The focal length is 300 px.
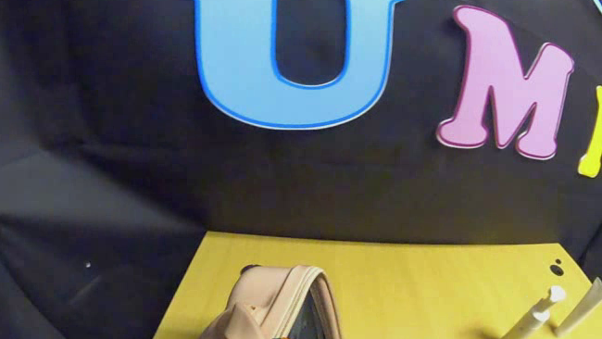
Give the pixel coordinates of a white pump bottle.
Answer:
(530, 320)

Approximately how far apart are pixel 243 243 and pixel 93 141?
436 millimetres

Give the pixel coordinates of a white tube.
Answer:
(582,307)

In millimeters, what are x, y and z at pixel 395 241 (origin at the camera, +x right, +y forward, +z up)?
(234, 686, -190)

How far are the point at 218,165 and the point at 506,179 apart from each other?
2.010 ft

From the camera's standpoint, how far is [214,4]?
35.2 cm

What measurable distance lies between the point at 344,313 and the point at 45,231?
0.62m

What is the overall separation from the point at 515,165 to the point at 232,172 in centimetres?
60.3

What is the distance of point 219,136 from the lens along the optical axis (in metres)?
0.49

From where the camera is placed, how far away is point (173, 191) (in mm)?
571

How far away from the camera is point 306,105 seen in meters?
0.45

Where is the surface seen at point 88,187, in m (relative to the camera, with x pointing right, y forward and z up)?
(-0.432, 0.503, -0.028)

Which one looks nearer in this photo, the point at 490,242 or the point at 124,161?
the point at 124,161

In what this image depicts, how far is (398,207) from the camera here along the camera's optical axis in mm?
605

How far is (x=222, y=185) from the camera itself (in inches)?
22.41

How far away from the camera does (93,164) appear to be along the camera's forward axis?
50.2 cm

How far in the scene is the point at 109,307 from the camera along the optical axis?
52.3 centimetres

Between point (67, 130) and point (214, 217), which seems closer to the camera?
point (67, 130)

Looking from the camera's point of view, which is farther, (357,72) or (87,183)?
(87,183)
